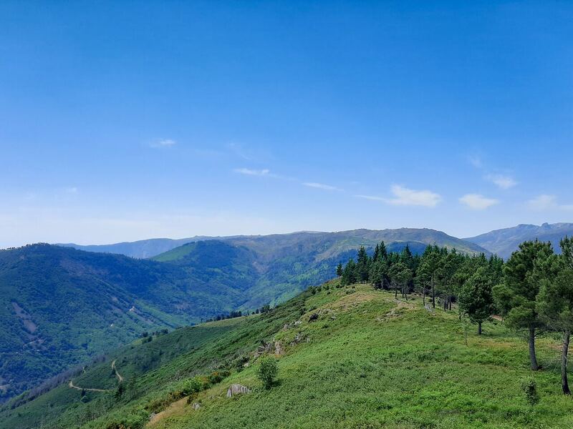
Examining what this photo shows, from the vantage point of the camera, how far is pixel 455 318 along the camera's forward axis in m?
65.3

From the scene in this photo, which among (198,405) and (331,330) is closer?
(198,405)

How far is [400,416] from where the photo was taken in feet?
95.8

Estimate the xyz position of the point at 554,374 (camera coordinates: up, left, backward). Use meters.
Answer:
(-16.94, -28.31, -34.94)

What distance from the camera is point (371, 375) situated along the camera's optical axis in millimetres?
41750

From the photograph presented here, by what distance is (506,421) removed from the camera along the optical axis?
2677cm

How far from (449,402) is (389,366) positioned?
13.4m

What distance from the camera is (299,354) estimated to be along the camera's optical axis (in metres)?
64.9

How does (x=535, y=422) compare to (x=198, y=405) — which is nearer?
(x=535, y=422)

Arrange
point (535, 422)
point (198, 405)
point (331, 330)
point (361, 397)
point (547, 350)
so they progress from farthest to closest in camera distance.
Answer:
point (331, 330) → point (198, 405) → point (547, 350) → point (361, 397) → point (535, 422)

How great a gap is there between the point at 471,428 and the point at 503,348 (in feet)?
82.3

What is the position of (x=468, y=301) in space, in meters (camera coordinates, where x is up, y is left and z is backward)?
(-14.39, -30.02, -54.59)

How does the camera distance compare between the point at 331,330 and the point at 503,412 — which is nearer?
the point at 503,412

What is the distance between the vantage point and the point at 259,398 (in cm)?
4362

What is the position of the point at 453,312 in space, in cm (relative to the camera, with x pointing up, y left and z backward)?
(-2265, -3830, -7594)

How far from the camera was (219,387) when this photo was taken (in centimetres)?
5869

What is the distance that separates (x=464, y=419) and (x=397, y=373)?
1335cm

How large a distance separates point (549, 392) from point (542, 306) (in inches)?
310

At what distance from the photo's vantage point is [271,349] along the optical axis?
7988cm

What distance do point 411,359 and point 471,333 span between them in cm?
1737

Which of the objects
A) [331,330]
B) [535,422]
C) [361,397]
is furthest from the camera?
[331,330]

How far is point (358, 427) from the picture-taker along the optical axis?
1121 inches

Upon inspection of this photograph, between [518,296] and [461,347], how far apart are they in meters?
12.2
